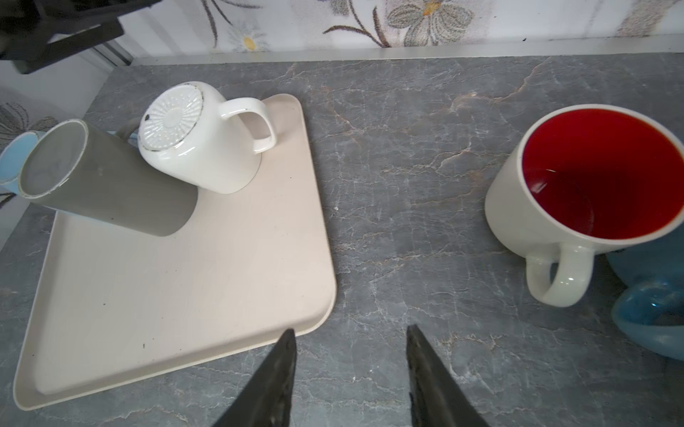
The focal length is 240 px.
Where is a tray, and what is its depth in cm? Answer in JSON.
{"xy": [146, 306], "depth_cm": 27.2}
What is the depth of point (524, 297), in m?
0.20
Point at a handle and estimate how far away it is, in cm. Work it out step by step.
Pixel: (559, 294)
Endpoints: (552, 305), (563, 243)
Apparent size = sqrt((563 - 552)**2 + (305 - 243)**2) = 63 px
Actual size ~ 3.7 cm
Distance = focal length * actual size / apparent size = 240 * 3.7 / 63 = 14.1 cm
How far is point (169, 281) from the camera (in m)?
0.28
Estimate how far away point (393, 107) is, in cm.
28.4
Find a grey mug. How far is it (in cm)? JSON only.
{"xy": [86, 175], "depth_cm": 20.6}
